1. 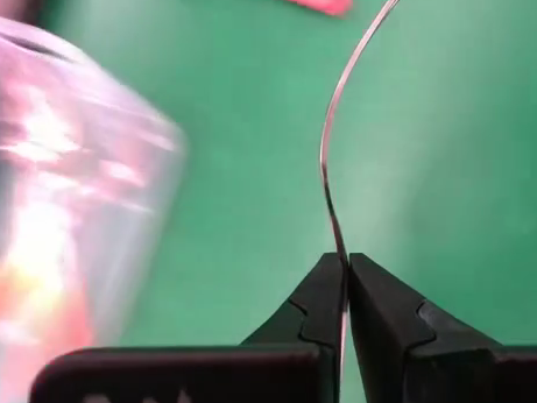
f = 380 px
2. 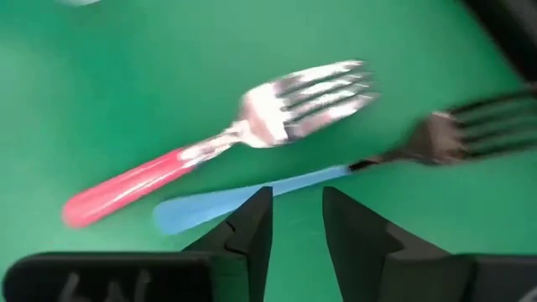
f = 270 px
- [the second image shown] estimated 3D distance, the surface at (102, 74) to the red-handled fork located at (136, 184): 7.1 cm.
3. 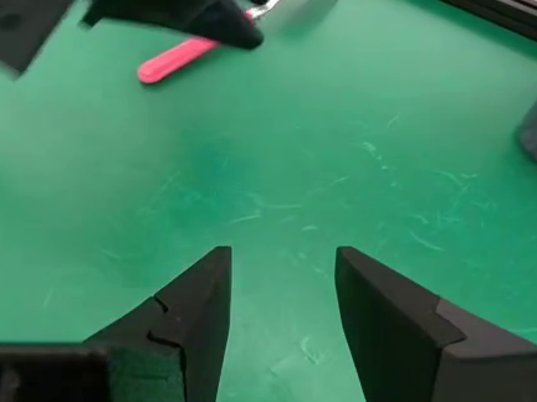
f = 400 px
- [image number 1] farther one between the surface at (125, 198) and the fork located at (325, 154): The surface at (125, 198).
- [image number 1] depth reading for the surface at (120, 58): 27.1 cm.
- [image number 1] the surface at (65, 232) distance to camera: 24.5 cm.
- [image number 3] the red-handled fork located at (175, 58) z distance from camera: 28.8 cm.
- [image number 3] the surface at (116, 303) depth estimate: 20.4 cm.
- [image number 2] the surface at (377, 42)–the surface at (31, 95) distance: 21.5 cm.
